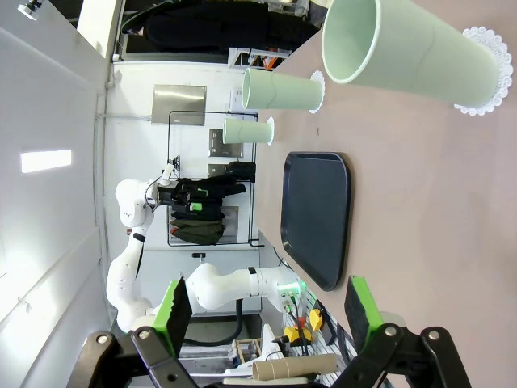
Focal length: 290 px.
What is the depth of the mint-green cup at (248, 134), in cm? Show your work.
Real size: about 6.8 cm
Opposite edges: (248, 121), (248, 142)
Size in the image = 142 - 121 = 21 px
Distance from the camera = focal length * real size / size in the image = 290 * 6.8 / 21 = 93.9 cm
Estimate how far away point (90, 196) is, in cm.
349.3
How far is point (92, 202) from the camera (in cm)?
356.8
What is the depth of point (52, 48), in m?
1.87
